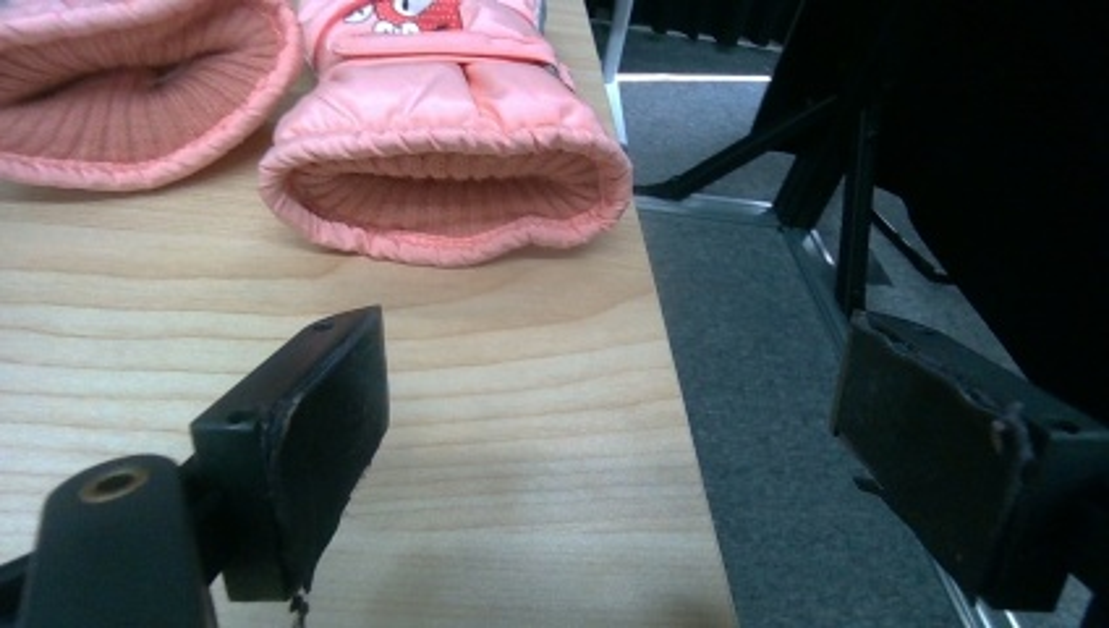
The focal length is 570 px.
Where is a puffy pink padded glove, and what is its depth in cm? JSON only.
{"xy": [445, 163], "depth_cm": 15.0}
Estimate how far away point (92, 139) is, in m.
0.16
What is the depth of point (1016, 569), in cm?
6.3
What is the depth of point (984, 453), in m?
0.07
